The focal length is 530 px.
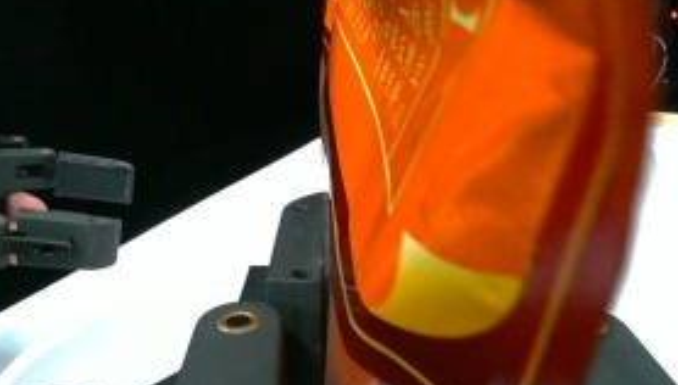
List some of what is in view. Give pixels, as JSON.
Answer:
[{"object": "pouch", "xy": [479, 174]}]

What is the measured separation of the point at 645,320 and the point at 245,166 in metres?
1.00

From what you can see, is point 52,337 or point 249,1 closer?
point 52,337

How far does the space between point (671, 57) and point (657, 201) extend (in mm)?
1708

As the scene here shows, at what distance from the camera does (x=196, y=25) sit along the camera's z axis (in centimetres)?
104.1

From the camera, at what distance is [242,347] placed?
69 millimetres

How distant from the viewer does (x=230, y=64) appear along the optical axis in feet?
3.64

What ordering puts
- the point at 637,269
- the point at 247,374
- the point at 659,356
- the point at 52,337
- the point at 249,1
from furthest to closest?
the point at 249,1
the point at 637,269
the point at 659,356
the point at 52,337
the point at 247,374

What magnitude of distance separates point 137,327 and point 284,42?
1.06 meters

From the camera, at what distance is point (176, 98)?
3.434 ft

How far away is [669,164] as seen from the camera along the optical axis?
366 millimetres

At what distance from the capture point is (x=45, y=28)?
2.867 feet

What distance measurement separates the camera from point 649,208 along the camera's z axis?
0.33m

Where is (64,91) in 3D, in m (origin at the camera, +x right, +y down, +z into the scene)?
(-0.470, -0.173, 0.914)

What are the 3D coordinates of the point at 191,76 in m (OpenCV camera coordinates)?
(-0.291, -0.228, 1.058)

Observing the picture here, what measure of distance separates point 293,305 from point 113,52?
988 millimetres

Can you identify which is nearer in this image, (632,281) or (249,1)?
(632,281)

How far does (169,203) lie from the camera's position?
1075 millimetres
